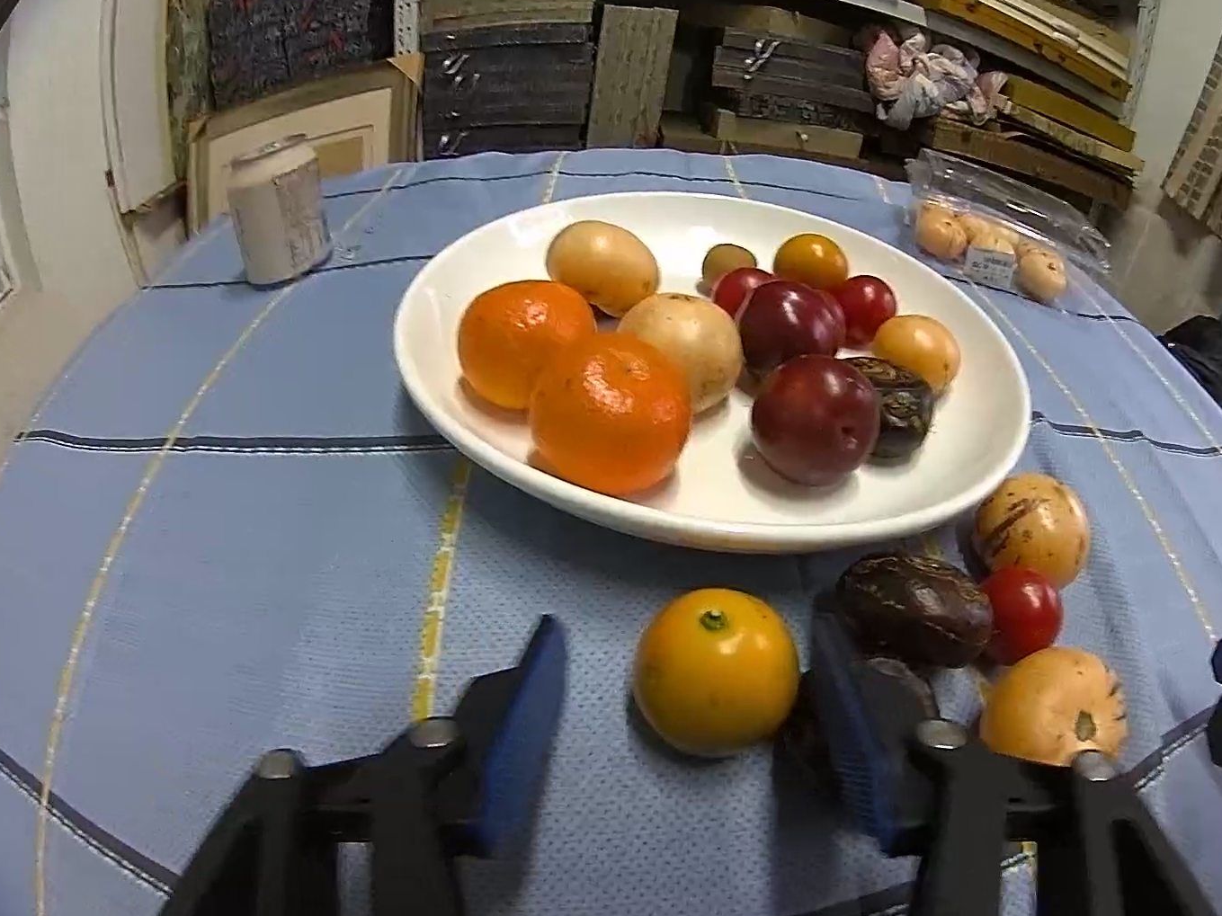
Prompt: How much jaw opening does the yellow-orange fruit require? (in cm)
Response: 3.6 cm.

